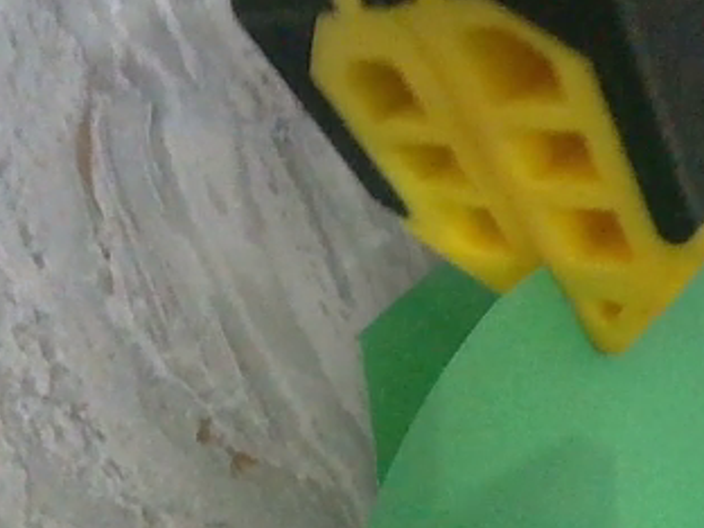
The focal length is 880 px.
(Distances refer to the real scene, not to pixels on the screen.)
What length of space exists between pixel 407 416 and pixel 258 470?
0.027 metres

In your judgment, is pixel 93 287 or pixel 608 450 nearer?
pixel 608 450

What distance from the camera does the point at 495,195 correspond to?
4.17 inches

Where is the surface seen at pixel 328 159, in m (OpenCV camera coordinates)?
(-0.004, -0.022, 0.191)

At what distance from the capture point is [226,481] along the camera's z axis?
14.7 cm

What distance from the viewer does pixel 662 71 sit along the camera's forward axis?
0.259ft

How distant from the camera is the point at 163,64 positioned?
0.189 metres

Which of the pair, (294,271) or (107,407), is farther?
(294,271)

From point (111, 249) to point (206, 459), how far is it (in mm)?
41

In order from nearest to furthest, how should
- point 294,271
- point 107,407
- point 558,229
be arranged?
1. point 558,229
2. point 107,407
3. point 294,271

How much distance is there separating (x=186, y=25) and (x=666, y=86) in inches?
5.35

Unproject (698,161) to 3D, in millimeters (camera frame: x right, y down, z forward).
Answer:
(35, -11, 87)

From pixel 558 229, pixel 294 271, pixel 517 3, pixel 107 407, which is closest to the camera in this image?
pixel 517 3

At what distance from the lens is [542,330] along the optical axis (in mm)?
108

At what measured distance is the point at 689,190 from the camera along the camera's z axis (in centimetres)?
8.7

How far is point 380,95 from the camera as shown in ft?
0.351

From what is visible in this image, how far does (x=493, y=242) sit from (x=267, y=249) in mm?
66

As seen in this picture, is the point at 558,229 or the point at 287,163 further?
the point at 287,163

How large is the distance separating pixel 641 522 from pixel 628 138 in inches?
2.69

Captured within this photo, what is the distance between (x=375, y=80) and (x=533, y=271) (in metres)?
0.030

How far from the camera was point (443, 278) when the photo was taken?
0.176 m

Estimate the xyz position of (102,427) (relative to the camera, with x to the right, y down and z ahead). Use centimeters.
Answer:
(-3.9, 2.6, 14.5)

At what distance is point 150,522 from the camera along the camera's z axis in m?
0.140
